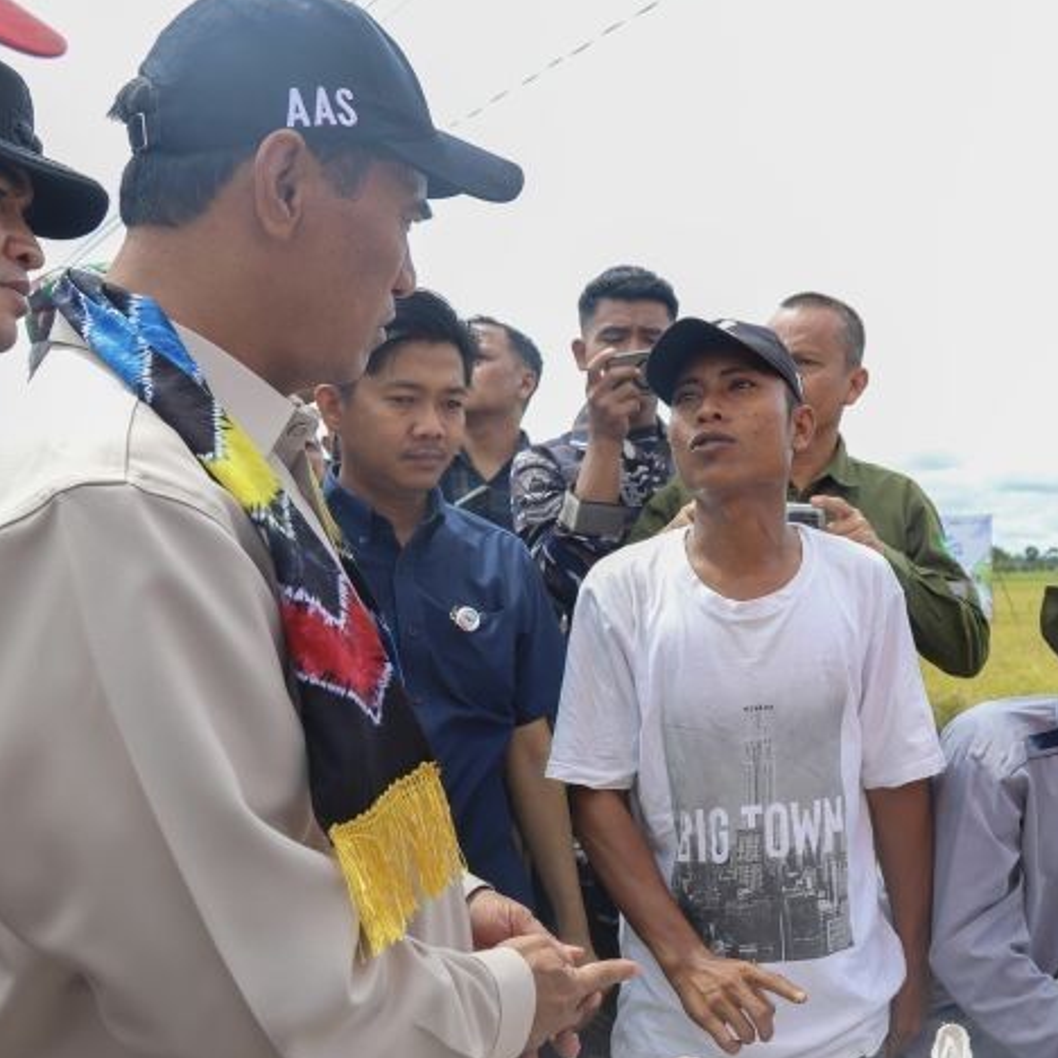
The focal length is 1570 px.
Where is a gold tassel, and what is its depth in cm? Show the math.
Location: (399, 855)
Edge pixels: (369, 955), (430, 762)
Span in the image = √((430 − 369)² + (955 − 762)²) = 202 px
Actual span ≈ 14.4 cm
Distance = focal length × actual span / span in the image = 1570 × 14.4 / 202 = 111.9 cm
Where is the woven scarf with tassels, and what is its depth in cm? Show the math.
Location: (317, 625)
Edge pixels: (80, 272), (439, 889)
Span in the image = √((439 − 80)² + (889 − 272)²) = 714 px
Actual span ≈ 50.7 cm
Distance = focal length × actual span / span in the image = 1570 × 50.7 / 714 = 111.5 cm
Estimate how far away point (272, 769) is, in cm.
106.4
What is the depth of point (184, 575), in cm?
102.3
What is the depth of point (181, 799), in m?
1.006
